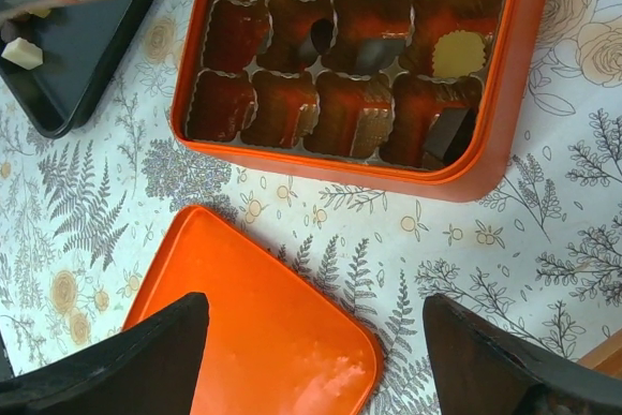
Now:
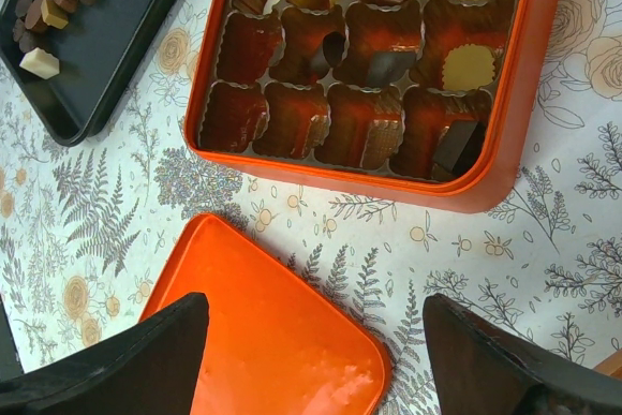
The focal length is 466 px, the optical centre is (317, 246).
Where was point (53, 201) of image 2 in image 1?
[38, 194]
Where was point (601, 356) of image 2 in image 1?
[592, 344]
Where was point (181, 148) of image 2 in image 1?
[169, 139]
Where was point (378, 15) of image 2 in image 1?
[366, 1]
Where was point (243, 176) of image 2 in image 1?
[232, 167]
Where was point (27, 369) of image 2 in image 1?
[16, 365]
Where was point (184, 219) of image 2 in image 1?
[173, 211]
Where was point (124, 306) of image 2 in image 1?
[113, 300]
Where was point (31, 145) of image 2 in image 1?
[15, 137]
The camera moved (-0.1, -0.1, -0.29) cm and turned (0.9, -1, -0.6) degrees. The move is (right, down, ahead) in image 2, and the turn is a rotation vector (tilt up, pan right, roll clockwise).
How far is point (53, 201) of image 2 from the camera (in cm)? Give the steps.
In image 1: (38, 194)
Lens distortion: small
With the camera's turn undone = (38, 194) rotated by (-0.9, 1, 0.6) degrees = (50, 199)
Disparity in x = 50 - 53 = -3 px, too small to triangulate
Depth by eye ~ 46.2 cm
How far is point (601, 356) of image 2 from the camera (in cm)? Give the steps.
In image 1: (592, 344)
Lens distortion: small
With the camera's turn undone = (592, 344) rotated by (-0.9, 1, 0.6) degrees = (603, 356)
Disparity in x = 603 - 601 = 2 px, too small to triangulate
Depth by eye ~ 20.9 cm
